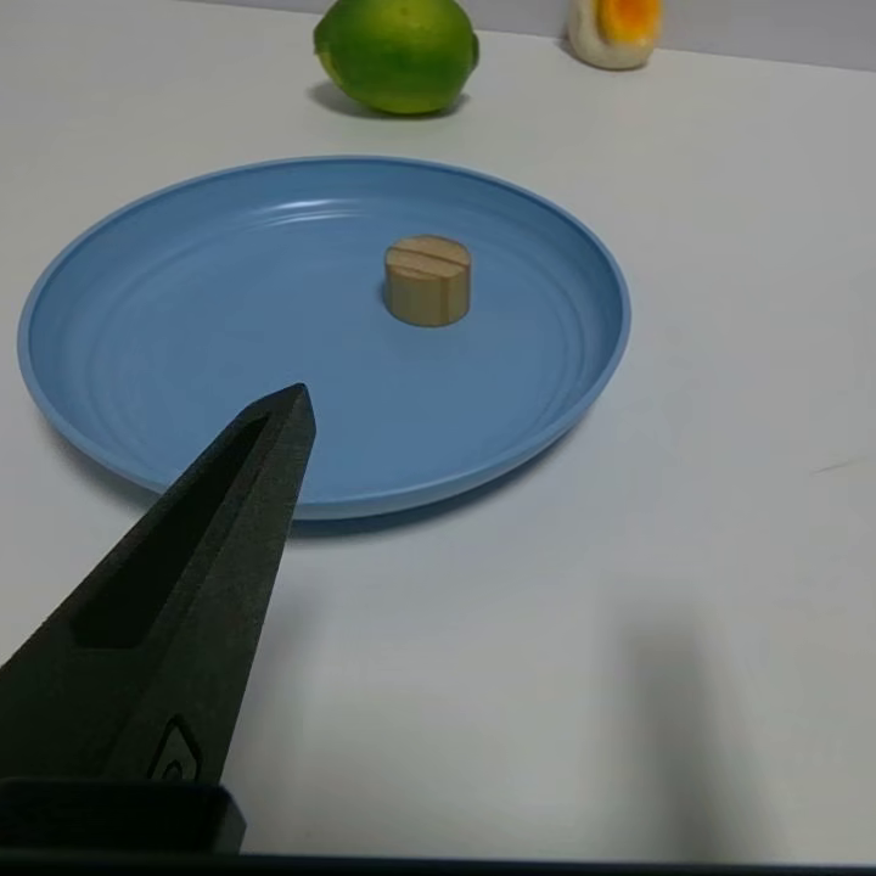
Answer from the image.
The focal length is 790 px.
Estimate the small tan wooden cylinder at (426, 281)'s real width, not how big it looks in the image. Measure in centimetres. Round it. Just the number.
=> 3
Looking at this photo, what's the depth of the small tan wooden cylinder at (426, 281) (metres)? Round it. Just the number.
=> 0.28
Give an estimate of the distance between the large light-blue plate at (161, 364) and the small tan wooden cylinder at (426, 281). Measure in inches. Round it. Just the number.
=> 4
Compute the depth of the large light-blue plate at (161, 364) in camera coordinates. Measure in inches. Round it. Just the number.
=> 11
